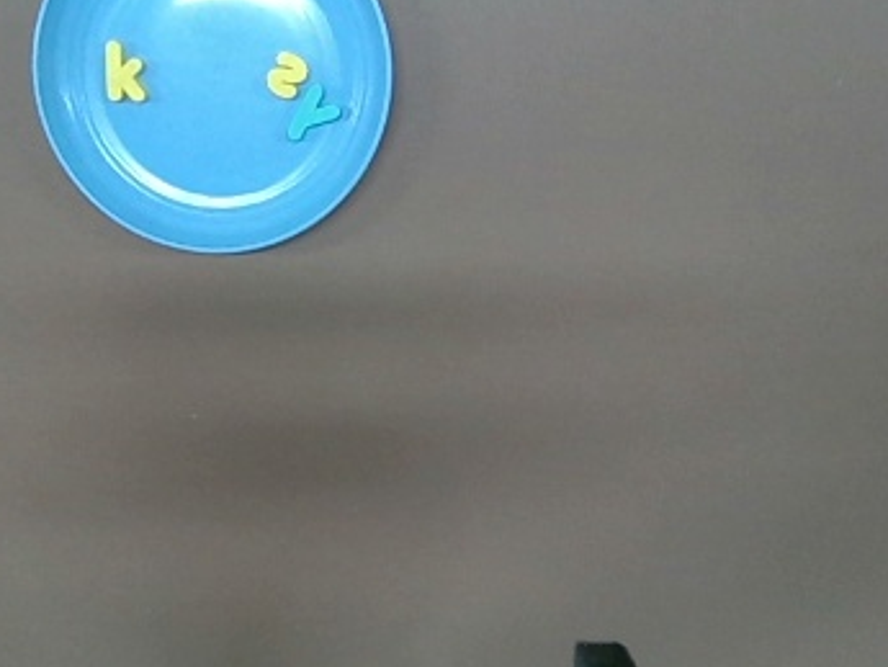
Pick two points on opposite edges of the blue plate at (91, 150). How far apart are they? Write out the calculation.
True span ≈ 19.9 cm
Edge pixels: (32, 69), (392, 69)
Span in the image = 392 - 32 = 360 px
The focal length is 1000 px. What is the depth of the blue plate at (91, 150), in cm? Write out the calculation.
Depth = focal length * true span / span in the image = 1000 * 19.9 / 360 = 55.3 cm
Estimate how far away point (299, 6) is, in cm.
55.3
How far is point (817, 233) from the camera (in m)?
0.581
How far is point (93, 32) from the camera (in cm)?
55.5
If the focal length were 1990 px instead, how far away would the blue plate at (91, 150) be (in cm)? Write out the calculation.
Depth = focal length * true span / span in the image = 1990 * 19.9 / 360 = 110.0 cm
